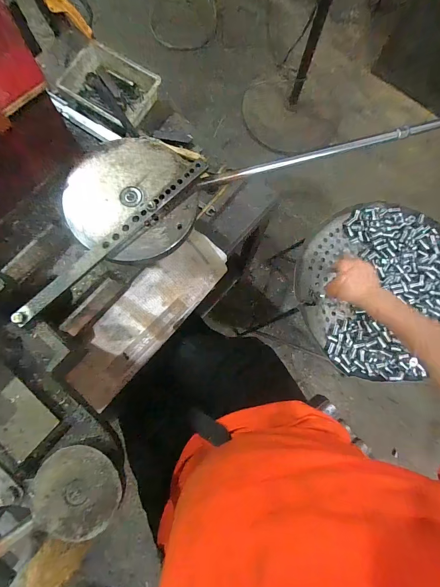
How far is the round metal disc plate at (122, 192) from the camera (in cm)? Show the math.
Endpoints: (61, 200), (199, 200)
True size ≈ 20.0 cm
Apparent size = 199 - 61 = 138 px
Focal length ≈ 300 px
Distance = focal length × true size / apparent size = 300 × 20.0 / 138 = 43.5 cm
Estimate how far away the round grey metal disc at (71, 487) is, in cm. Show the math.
Endpoints: (76, 444), (76, 542)
True size ≈ 11.0 cm
Apparent size = 542 - 444 = 98 px
Distance = focal length × true size / apparent size = 300 × 11.0 / 98 = 33.7 cm
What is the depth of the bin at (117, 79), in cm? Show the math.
Endpoints: (69, 63), (151, 108)
True size ≈ 18.6 cm
Apparent size = √((151 - 69)² + (108 - 63)²) = 94 px
Distance = focal length × true size / apparent size = 300 × 18.6 / 94 = 59.4 cm
